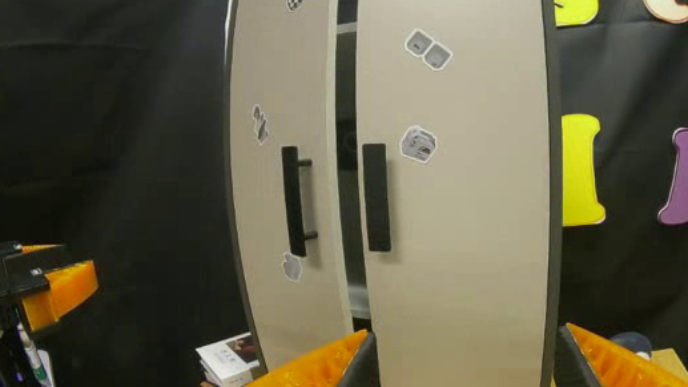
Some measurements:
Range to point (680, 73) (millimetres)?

706 mm

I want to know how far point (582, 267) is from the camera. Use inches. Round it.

34 in

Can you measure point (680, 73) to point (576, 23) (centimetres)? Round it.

32 cm

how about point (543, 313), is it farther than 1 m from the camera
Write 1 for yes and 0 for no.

0

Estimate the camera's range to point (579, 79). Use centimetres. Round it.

83 cm

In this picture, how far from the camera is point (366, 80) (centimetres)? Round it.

46 cm

